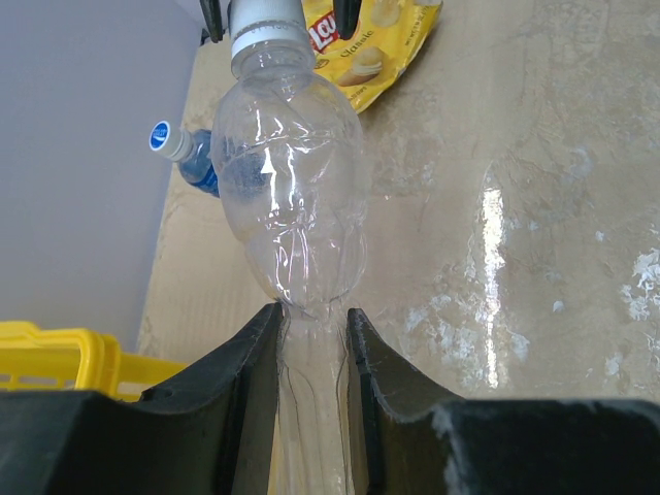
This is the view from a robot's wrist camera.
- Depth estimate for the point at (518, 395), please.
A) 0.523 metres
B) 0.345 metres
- B)
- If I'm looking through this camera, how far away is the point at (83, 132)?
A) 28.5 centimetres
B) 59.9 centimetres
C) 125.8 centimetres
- B)
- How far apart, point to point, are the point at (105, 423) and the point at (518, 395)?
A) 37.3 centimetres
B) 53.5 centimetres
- A)
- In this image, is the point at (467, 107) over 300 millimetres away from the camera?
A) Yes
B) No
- A)
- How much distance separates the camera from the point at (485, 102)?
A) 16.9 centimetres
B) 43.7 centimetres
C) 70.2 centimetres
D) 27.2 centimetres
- B)
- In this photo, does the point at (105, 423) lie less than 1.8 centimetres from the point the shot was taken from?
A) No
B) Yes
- A)
